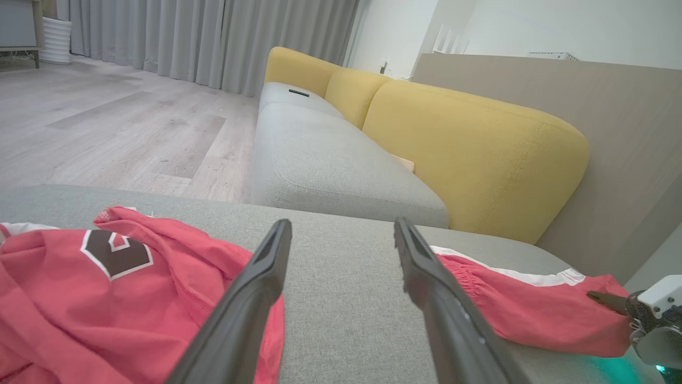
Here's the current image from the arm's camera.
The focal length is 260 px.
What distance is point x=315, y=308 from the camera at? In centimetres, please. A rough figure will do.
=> Measured from the camera, point x=315, y=308 is 25 centimeters away.
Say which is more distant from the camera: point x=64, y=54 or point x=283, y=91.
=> Given point x=64, y=54 and point x=283, y=91, the farther one from the lens is point x=64, y=54.
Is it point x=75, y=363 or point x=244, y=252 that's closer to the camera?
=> The nearer to the camera, of point x=75, y=363 and point x=244, y=252, is point x=75, y=363.
